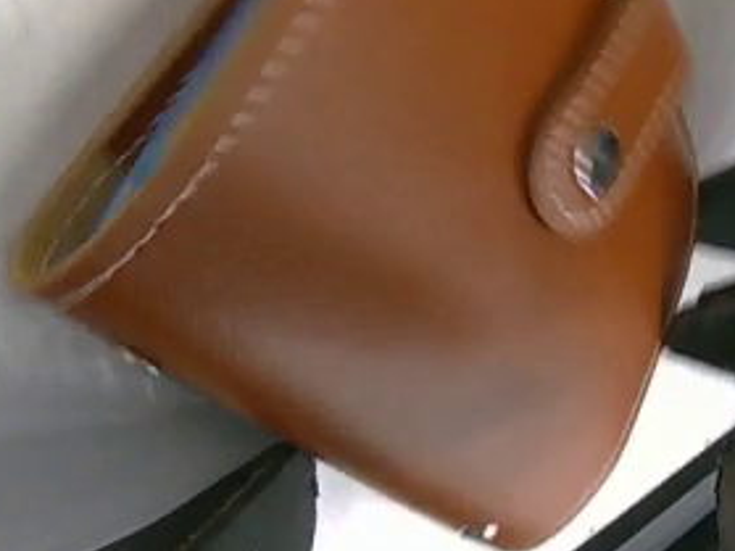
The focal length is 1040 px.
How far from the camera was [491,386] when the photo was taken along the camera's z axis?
150 millimetres

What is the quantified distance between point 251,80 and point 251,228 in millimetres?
16

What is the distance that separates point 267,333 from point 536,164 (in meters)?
0.042

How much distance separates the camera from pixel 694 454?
0.246m

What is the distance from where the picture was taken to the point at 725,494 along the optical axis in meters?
0.138

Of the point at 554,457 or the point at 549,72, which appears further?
the point at 554,457

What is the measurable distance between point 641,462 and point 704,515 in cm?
5.2

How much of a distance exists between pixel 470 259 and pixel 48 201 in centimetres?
5.2

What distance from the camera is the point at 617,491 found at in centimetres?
22.7

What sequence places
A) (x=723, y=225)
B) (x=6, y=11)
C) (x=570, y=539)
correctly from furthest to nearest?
1. (x=570, y=539)
2. (x=723, y=225)
3. (x=6, y=11)

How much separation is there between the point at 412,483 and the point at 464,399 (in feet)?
0.046

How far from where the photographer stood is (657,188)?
16.3 centimetres

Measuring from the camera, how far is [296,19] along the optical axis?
11.3 centimetres

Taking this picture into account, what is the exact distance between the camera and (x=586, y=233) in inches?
5.82

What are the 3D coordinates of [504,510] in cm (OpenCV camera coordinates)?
(2.1, 3.7, 16.2)

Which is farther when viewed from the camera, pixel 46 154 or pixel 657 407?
pixel 657 407

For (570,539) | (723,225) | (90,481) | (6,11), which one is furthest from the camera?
(570,539)

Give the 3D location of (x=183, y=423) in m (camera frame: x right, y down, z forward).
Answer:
(-0.024, 0.019, 0.141)

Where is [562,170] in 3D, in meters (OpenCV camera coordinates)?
(0.026, -0.014, 0.140)

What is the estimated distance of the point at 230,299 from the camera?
119 millimetres

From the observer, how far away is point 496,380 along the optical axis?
0.494 feet

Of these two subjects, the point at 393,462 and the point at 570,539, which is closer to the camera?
the point at 393,462

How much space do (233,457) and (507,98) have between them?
0.202 ft
